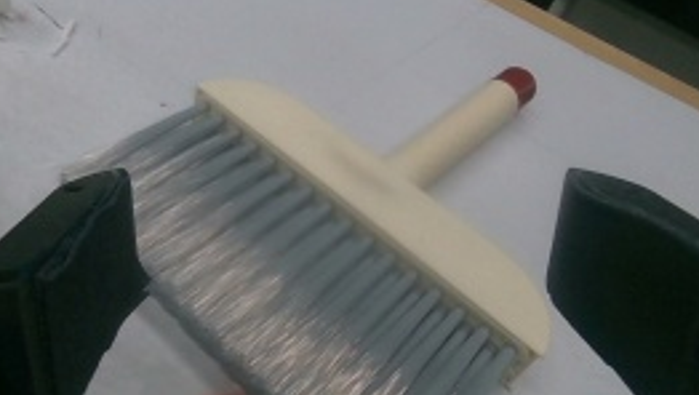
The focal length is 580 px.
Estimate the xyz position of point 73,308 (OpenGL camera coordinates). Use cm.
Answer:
(-3.5, -1.4, -7.1)

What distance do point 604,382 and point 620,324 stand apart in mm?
149

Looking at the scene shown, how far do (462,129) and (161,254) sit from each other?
16.3 centimetres

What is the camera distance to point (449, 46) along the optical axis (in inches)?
14.61

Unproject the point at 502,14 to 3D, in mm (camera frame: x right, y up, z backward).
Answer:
(112, 135, -436)

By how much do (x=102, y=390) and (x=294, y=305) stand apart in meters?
0.061

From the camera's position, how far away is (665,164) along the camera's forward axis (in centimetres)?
34.9

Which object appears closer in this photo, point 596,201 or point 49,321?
point 49,321

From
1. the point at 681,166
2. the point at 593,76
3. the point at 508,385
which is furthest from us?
the point at 593,76

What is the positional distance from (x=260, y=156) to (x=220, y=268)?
0.055 meters

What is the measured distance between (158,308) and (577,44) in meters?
0.422

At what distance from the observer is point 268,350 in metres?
0.170

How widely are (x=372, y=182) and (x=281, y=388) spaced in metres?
0.086

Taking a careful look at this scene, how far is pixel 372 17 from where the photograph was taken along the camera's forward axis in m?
0.370

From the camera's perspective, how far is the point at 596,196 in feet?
0.296

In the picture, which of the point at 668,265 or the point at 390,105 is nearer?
the point at 668,265

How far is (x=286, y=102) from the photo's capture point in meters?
0.238

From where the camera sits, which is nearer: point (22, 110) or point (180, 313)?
point (180, 313)

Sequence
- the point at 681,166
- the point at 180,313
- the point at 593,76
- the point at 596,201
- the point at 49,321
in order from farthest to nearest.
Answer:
the point at 593,76
the point at 681,166
the point at 180,313
the point at 596,201
the point at 49,321

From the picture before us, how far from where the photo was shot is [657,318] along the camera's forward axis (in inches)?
3.20

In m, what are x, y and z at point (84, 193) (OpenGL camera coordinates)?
(-0.040, 0.001, -0.084)

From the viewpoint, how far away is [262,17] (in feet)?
1.076

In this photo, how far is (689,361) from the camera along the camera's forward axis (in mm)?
77
